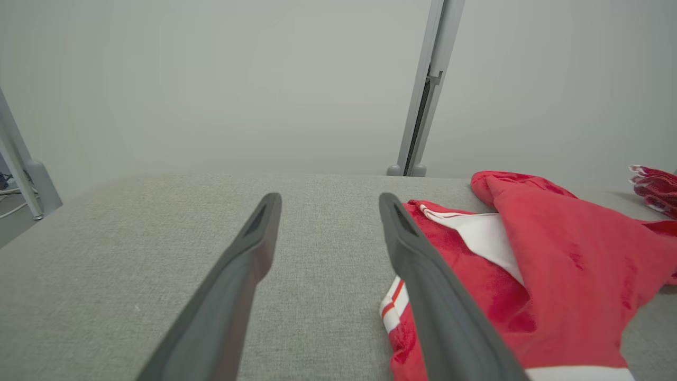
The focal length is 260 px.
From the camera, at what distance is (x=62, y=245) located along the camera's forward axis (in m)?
0.245

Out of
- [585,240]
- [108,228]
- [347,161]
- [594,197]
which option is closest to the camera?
[585,240]

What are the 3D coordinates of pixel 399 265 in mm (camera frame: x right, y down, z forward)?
(20, 26, 83)

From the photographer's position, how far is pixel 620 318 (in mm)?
172

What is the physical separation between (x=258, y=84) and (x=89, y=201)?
0.414 metres

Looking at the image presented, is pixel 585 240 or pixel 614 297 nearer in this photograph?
pixel 614 297

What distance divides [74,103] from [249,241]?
2.635ft

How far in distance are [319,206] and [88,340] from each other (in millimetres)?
228

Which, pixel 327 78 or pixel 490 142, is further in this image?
pixel 490 142

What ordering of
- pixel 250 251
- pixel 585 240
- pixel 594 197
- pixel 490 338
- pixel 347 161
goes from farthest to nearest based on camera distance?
pixel 347 161
pixel 594 197
pixel 585 240
pixel 250 251
pixel 490 338

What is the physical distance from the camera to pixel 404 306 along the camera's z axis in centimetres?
19.6

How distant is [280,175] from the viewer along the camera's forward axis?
0.405m

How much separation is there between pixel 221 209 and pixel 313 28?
0.467 meters

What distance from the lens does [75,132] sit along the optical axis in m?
0.613

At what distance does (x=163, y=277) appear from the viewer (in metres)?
0.216

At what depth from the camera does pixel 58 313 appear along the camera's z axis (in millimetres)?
182

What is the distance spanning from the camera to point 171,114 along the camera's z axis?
0.623 metres

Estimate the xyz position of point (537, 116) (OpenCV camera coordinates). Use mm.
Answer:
(578, -195, 732)

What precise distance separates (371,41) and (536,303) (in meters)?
0.598

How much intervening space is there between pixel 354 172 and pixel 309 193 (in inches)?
16.18

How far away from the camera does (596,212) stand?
23.3 cm

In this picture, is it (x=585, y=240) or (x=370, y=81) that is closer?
(x=585, y=240)

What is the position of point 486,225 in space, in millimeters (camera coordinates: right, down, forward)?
(149, 42, 258)
